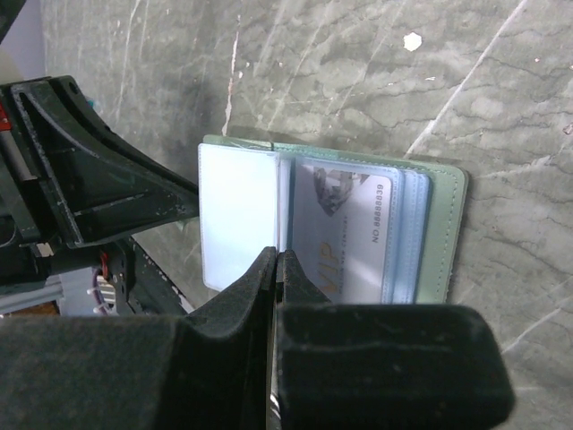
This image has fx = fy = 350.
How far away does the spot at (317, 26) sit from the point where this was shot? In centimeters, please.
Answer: 16.9 centimetres.
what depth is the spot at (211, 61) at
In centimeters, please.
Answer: It's roughly 23.4 centimetres from the lens.
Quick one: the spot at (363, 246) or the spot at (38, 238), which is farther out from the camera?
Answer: Looks like the spot at (38, 238).
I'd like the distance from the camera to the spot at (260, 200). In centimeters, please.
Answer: The spot at (260, 200) sits about 18.7 centimetres away.
